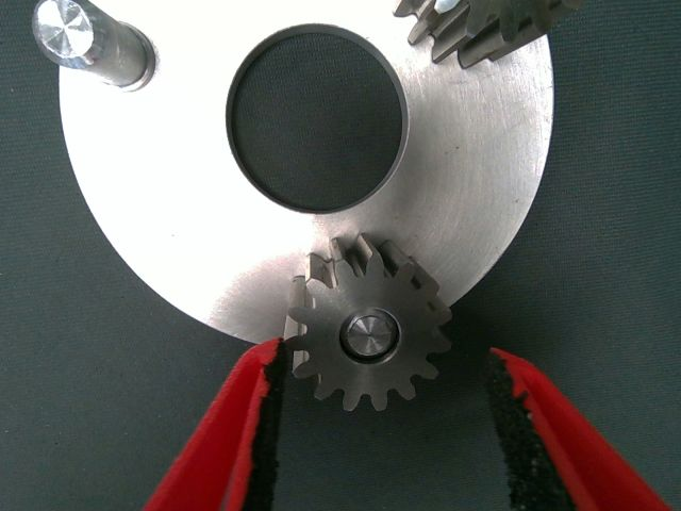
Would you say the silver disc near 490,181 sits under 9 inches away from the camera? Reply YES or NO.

YES

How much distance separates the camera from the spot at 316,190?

4.7 inches

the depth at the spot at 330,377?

3.9 inches

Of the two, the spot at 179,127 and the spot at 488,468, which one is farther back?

The spot at 488,468

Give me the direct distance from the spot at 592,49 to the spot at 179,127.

4.6 inches

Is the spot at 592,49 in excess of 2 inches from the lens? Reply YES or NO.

YES

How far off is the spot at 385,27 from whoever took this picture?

4.1 inches

